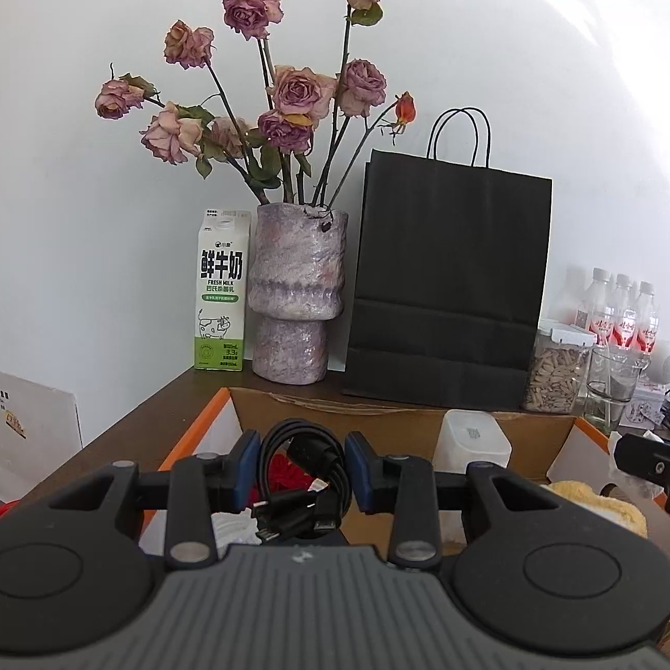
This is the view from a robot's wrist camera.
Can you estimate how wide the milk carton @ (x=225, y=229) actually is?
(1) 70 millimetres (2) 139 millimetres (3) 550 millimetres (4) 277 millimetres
(1) 70 millimetres
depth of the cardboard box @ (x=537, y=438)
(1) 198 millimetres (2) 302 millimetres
(2) 302 millimetres
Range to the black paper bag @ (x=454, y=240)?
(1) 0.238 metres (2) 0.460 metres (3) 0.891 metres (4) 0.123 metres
(2) 0.460 metres
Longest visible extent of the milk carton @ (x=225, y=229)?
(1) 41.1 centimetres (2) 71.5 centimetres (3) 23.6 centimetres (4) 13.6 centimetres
(3) 23.6 centimetres
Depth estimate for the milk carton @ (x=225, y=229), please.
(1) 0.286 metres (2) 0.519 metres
(2) 0.519 metres
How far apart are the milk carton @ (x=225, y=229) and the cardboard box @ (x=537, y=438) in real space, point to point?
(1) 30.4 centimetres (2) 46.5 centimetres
(2) 46.5 centimetres
